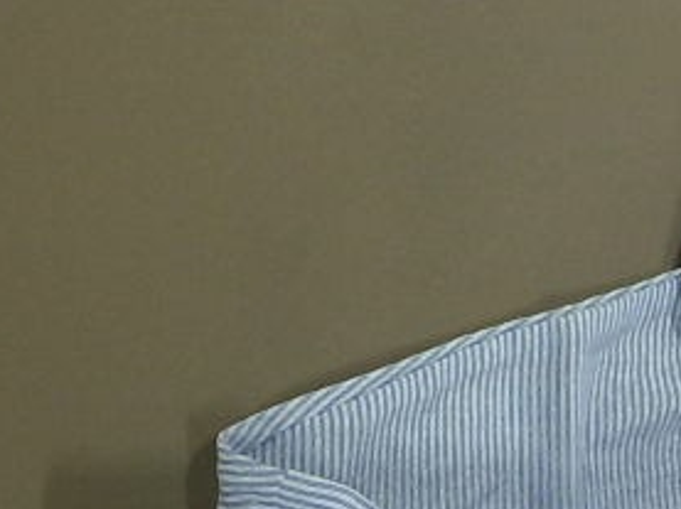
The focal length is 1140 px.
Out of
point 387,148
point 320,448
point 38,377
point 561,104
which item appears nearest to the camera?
point 38,377

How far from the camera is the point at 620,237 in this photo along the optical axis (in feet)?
1.12

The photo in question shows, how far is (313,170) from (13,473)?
0.11 meters

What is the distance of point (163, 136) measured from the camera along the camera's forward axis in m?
0.29

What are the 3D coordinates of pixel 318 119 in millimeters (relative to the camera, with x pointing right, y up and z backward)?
(-6, 36, -305)

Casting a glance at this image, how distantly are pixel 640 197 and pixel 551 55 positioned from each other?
0.05 meters

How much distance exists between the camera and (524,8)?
0.33 m

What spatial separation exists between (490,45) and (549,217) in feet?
0.17

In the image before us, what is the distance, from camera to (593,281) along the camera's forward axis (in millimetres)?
337

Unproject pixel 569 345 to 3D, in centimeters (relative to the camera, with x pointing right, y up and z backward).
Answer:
(6.2, -2.4, -31.6)

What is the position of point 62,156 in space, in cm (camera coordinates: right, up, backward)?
(-6.8, 2.4, -27.7)

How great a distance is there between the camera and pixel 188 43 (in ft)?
0.96

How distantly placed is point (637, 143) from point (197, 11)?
140 mm

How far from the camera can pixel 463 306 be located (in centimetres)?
31.9

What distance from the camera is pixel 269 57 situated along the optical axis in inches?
11.80

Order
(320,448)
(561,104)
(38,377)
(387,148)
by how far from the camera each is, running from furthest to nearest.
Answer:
(561,104) → (387,148) → (320,448) → (38,377)

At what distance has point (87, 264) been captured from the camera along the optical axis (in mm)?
277

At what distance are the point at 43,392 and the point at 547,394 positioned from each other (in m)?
0.13

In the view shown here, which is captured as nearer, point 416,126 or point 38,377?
point 38,377

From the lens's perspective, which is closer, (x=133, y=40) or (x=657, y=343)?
(x=133, y=40)

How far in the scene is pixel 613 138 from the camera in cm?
34.2

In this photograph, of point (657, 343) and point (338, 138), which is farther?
point (657, 343)

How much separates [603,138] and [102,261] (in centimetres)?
15.4
